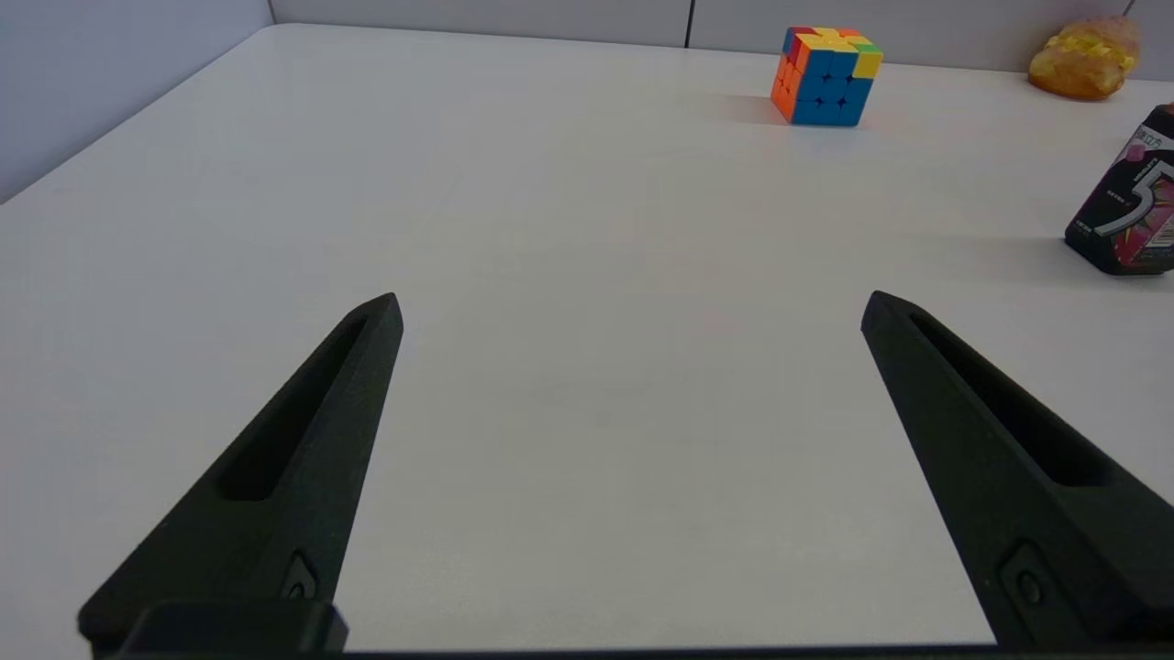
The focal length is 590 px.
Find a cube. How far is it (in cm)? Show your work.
Location: (829, 60)
Edge pixels: (779, 65), (871, 88)
Apparent size = √((871 - 779)² + (88 - 65)²) = 95 px
True size ≈ 7.1 cm
Depth = focal length · true size / apparent size = 590 · 7.1 / 95 = 44.1 cm
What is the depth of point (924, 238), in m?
0.343
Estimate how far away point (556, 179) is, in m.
0.373
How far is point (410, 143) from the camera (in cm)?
40.0
